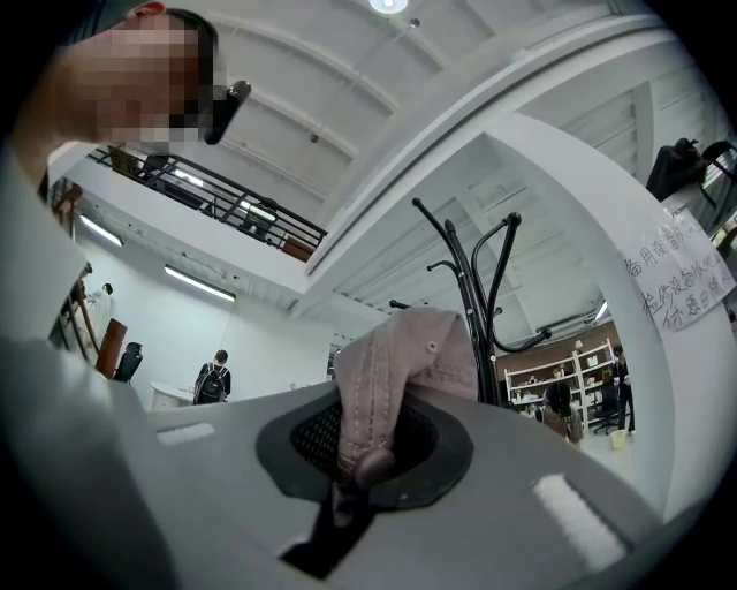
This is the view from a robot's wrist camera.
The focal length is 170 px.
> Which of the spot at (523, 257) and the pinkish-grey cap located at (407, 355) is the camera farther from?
Looks like the spot at (523, 257).
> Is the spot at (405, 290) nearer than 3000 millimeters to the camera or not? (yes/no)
Yes
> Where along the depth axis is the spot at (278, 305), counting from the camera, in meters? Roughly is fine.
Roughly 3.05 meters.
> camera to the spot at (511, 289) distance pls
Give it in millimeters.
1899 millimeters from the camera.
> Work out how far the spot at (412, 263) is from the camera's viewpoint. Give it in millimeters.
Looks like 1881 millimeters.
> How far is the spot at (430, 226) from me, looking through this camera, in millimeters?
I'd estimate 1439 millimeters.
